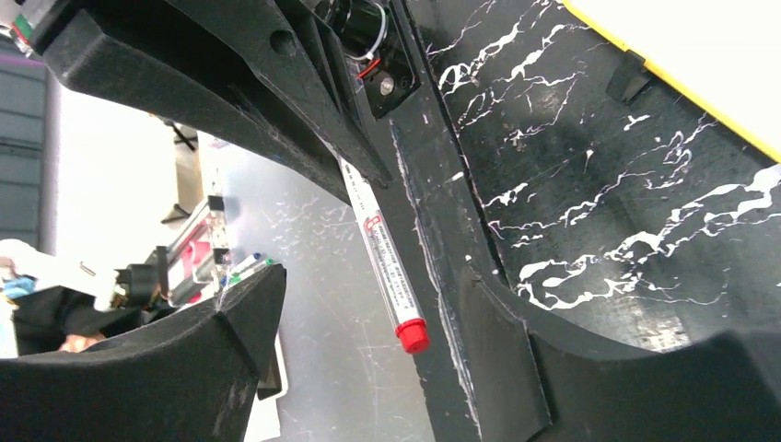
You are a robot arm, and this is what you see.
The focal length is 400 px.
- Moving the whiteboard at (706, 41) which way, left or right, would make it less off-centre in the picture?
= left
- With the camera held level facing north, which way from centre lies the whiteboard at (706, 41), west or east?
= east
